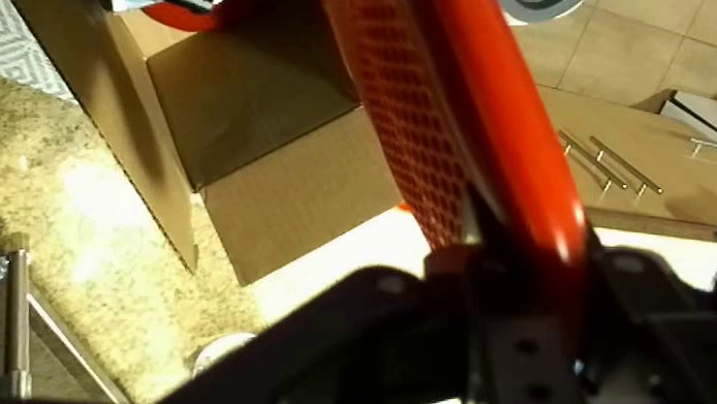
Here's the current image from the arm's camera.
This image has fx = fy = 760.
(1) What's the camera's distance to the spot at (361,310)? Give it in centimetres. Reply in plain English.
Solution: Depth: 12 cm.
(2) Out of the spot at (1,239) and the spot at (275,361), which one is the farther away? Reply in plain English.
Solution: the spot at (1,239)
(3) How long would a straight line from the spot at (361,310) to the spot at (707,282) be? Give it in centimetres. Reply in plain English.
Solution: Somewhere around 124 cm.
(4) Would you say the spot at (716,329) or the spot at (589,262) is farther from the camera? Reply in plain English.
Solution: The spot at (589,262) is farther.
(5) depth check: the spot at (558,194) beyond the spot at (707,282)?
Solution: no
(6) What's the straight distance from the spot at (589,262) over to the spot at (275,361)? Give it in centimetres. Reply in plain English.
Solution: The distance is about 6 cm.
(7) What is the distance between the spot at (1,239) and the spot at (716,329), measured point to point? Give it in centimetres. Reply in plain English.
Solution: About 72 cm, straight-line.
